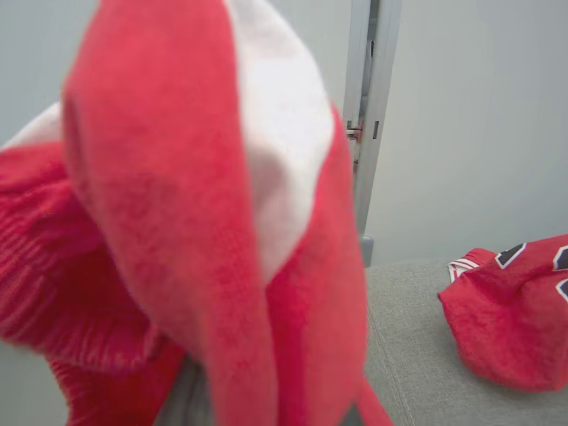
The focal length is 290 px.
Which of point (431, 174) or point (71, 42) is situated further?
point (431, 174)

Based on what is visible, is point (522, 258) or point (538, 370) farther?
point (522, 258)

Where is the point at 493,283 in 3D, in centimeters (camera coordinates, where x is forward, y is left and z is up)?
(27.3, -18.4, -6.2)

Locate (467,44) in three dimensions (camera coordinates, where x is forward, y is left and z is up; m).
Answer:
(0.542, -0.326, 0.301)

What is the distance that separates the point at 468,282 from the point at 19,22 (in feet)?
2.64

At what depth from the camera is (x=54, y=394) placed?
543mm

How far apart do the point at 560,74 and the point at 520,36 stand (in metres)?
0.11

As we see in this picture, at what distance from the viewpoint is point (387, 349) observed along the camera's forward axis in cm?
31.8

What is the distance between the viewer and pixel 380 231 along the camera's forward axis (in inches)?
27.76

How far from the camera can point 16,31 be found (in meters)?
0.47

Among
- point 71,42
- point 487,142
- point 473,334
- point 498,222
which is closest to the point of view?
point 473,334

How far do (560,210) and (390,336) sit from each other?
641 mm

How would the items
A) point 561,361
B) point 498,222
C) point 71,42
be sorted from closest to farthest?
1. point 561,361
2. point 71,42
3. point 498,222

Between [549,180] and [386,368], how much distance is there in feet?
2.07

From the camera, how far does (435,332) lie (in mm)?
318

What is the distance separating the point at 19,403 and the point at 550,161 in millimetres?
1223

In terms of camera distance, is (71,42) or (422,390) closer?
(422,390)

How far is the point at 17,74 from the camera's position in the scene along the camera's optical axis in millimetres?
500

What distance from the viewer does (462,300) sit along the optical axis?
27.3 centimetres

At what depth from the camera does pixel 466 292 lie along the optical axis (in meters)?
0.28

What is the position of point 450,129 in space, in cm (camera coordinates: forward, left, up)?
(60.9, -32.9, 16.6)

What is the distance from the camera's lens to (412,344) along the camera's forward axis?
0.31m

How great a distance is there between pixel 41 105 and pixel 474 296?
0.77 meters
